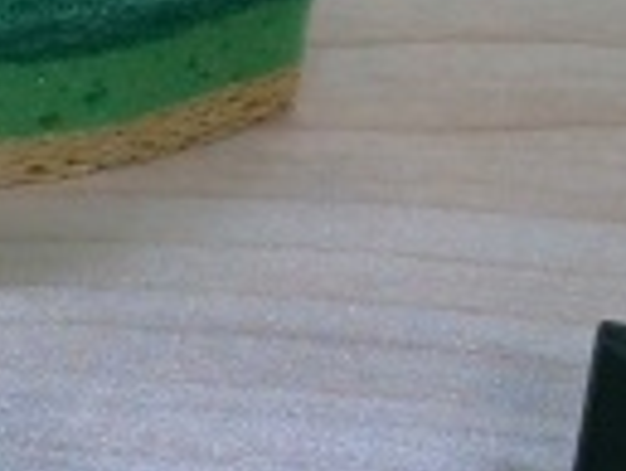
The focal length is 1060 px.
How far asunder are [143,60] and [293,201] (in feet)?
0.086

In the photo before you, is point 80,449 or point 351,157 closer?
point 80,449

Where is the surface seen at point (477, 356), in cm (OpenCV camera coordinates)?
(1.8, 1.4, 12.2)

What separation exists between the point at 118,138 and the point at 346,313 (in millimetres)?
34

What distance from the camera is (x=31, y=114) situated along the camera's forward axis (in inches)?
4.57

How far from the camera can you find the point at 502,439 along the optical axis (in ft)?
0.381

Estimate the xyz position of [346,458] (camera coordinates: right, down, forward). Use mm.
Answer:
(3, 24, 112)

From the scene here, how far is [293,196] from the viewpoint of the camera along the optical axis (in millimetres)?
131

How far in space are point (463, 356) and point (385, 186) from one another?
24 mm

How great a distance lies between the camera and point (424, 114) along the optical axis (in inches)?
5.55

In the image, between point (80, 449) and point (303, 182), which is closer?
point (80, 449)

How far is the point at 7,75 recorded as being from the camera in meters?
0.111

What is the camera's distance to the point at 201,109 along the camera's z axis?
0.127 meters

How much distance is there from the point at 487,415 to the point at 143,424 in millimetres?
38

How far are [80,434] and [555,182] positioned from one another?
0.219 ft

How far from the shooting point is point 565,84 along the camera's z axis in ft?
0.481

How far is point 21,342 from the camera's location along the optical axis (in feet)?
0.377

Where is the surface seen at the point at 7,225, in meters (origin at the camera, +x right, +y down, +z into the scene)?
(-0.036, -0.001, 0.123)

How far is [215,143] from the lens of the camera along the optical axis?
0.438ft
